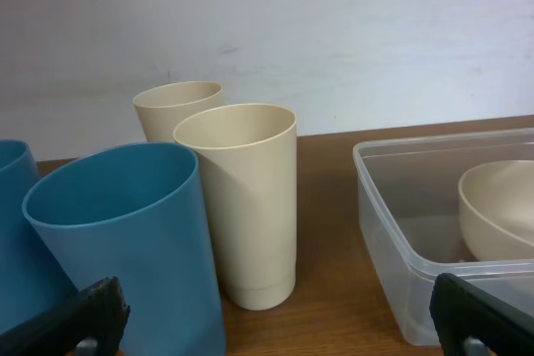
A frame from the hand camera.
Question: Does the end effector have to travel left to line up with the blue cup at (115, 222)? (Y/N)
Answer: Y

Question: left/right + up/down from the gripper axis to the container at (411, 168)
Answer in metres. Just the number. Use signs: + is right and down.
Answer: 0.145, 0.076

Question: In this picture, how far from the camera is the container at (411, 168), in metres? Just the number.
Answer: 0.360

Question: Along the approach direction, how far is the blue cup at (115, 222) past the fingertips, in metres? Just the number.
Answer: 0.061

